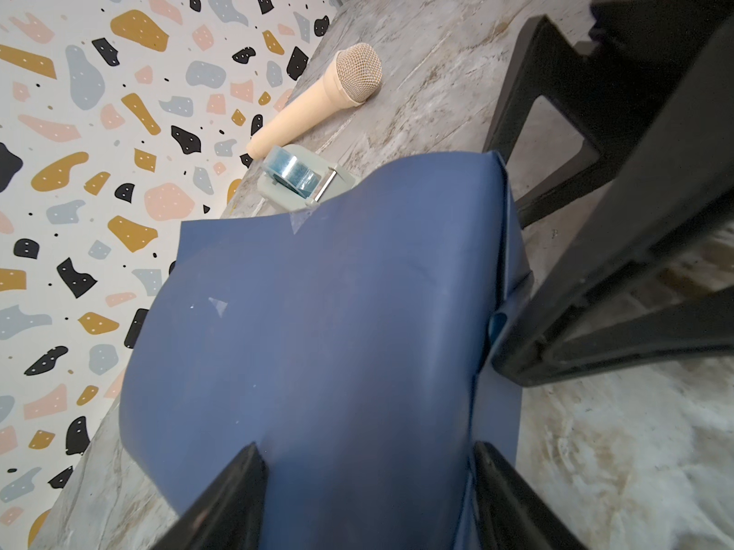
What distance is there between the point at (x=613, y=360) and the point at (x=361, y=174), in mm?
245

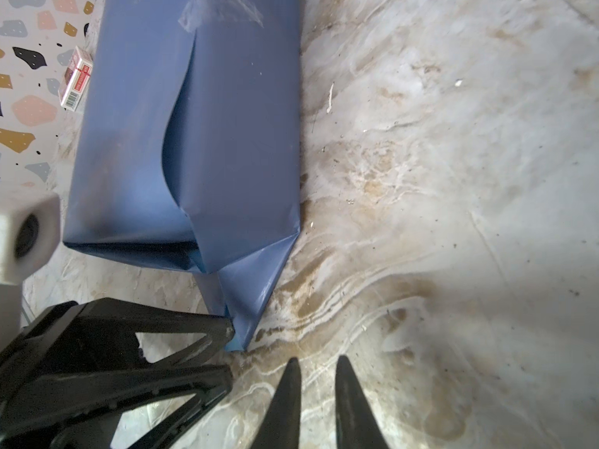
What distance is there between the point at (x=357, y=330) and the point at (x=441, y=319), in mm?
41

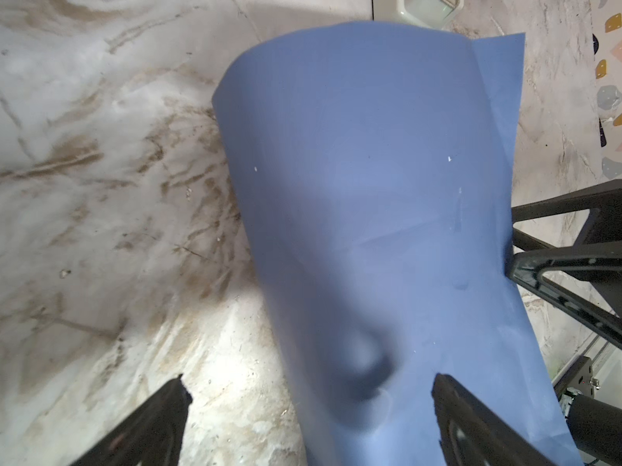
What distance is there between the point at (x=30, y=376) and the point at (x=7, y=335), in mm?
19

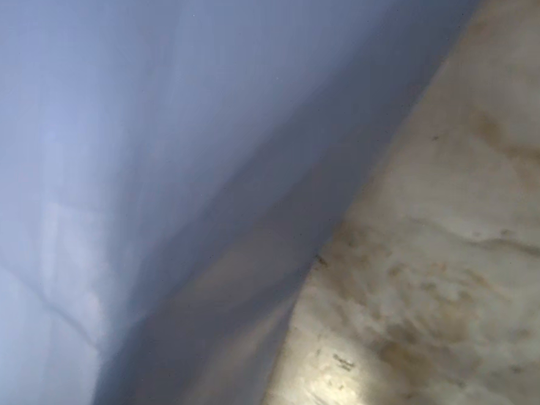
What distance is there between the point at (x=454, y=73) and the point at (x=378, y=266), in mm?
43

